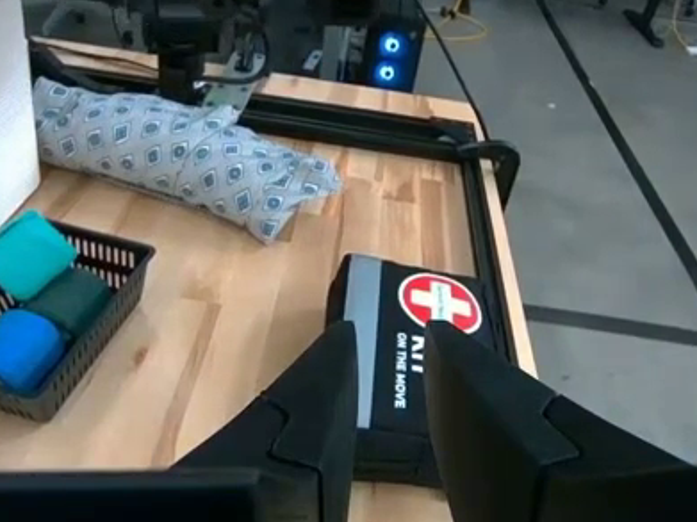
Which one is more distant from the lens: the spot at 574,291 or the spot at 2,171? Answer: the spot at 574,291
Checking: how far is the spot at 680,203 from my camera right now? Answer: approx. 2.42 m
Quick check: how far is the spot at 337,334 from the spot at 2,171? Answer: approx. 0.52 m
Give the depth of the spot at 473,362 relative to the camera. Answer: approx. 0.09 m
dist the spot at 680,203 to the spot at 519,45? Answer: approx. 1.72 m
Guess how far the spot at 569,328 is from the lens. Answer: approx. 1.78 m
